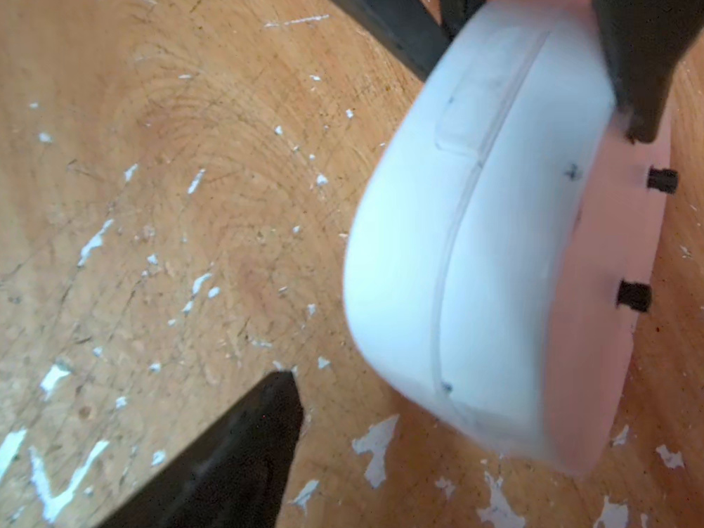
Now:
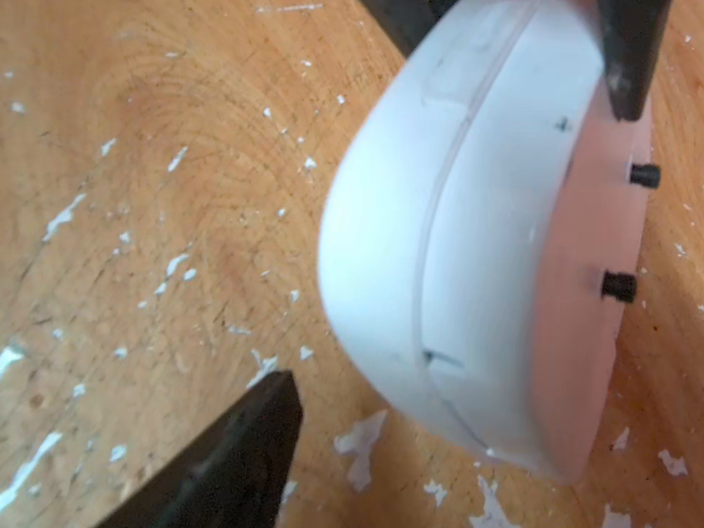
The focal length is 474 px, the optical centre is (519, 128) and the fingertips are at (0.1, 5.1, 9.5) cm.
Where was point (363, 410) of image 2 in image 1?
[378, 414]
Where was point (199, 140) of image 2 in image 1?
[216, 161]
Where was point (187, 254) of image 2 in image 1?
[210, 273]
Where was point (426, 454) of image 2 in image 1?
[436, 453]
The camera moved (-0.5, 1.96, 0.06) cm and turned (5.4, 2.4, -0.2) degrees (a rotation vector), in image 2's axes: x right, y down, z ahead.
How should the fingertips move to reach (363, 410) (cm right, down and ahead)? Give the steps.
Same point in image 1: (378, 414)
Lens distortion: small
With the camera's turn undone = (378, 414) rotated by (-5.4, -2.4, 0.2) degrees = (345, 483)
Parallax in y = 483 − 410 = 73 px
Pixels from centre = 483 − 128 = 355 px
Depth = (focal length × move down − pixels from centre × move ahead) ÷ parallax = (474 × 1.96 − 355 × 0.06) ÷ 73 = (929.04 − 21.3) ÷ 73 = 907.74 ÷ 73 = 12.4 cm
Right of the camera ≈ -4.1 cm
Down from the camera ≈ 6.9 cm
Offset = (right, down, depth) − fingertips = (-4.1, 6.9, 12.4) − (0.1, 5.1, 9.5) = (-4.2, 1.8, 2.9) cm
Between the fingers? no
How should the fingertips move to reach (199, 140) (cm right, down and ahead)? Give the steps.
Same point in image 1: (216, 161)
Lens distortion: small
With the camera's turn undone = (216, 161) rotated by (-5.4, -2.4, 0.2) degrees = (183, 207)
Parallax in y = 207 − 140 = 67 px
Pixels from centre = 207 − 128 = 79 px
Depth = (focal length × move down − pixels from centre × move ahead) ÷ parallax = (474 × 1.96 − 79 × 0.06) ÷ 67 = (929.04 − 4.74) ÷ 67 = 924.3 ÷ 67 = 13.8 cm
Right of the camera = (x − centre x) × depth ÷ focal length = (199 − 519) × 13.8 ÷ 474 = -9.3 cm
Down from the camera = (y − centre y) × depth ÷ focal length = (140 − 128) × 13.8 ÷ 474 = 0.3 cm
Offset = (right, down, depth) − fingertips = (-9.3, 0.3, 13.8) − (0.1, 5.1, 9.5) = (-9.4, -4.8, 4.3) cm
Between the fingers? no
